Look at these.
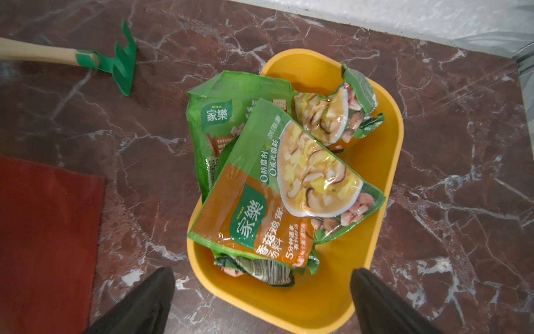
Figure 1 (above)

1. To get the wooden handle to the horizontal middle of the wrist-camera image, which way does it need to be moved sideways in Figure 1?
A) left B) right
B
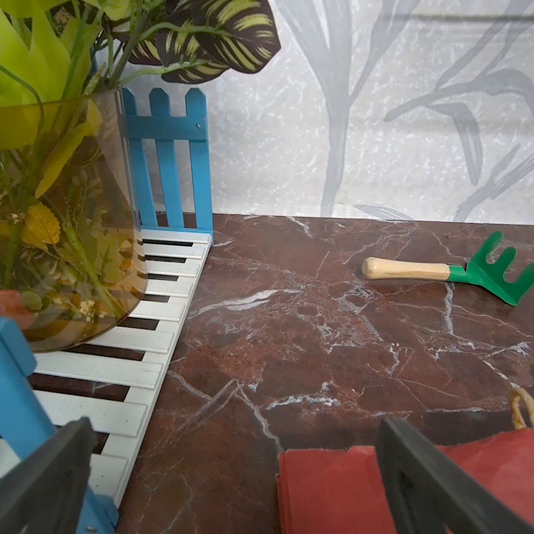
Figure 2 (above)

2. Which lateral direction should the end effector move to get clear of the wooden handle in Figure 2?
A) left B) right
A
